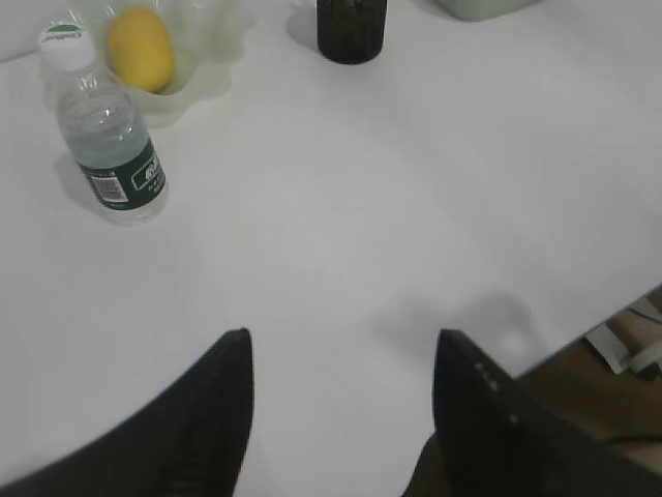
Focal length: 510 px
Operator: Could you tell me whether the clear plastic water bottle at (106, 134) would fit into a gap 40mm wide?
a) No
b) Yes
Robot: a)
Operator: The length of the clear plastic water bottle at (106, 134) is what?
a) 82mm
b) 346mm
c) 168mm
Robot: c)
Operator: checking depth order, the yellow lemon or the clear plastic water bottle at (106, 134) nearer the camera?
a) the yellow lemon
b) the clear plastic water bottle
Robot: b)
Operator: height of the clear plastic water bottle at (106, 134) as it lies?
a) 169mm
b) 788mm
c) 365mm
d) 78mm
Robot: a)
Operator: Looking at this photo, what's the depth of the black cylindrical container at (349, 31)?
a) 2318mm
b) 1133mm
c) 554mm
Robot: c)
